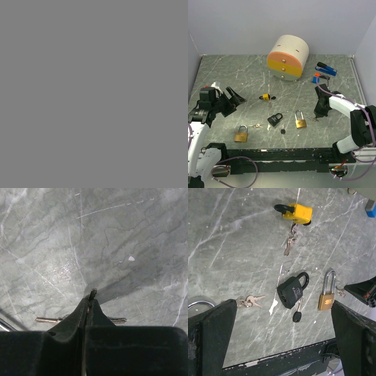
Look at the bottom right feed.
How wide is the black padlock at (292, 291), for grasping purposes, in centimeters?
Approximately 5.2cm.

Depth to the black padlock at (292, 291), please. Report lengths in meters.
Estimated at 0.355m.

